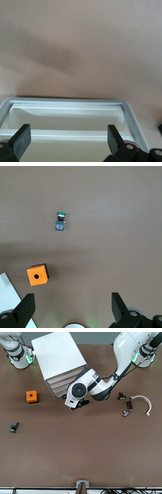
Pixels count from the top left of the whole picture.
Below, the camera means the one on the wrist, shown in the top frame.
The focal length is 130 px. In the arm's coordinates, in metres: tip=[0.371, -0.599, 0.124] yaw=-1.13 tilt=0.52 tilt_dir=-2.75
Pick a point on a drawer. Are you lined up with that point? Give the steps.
Drawer: at (66, 101)
Where the gripper would land: (73, 75)
Error right in the image ≈ -0.019 m
Error up in the image ≈ -0.059 m
Image right, in the arm's axes = (cos(yaw), sin(yaw)) = (cos(-1.13), sin(-1.13)) = (0.427, -0.904)
Image up, in the arm's axes = (-sin(yaw), cos(yaw)) = (0.904, 0.427)
Move = error right × image right + error up × image up = -0.019 × (0.427, -0.904) + (-0.059) × (0.904, 0.427) = (-0.061, -0.008) m
New position = tip + move = (0.371, -0.599) + (-0.061, -0.008) = (0.310, -0.607) m
Distance to move = √((-0.061)² + (-0.008)²) = 0.062 m
Lined up (within 0.02 m)? 0.062 ≥ 0.02, so no
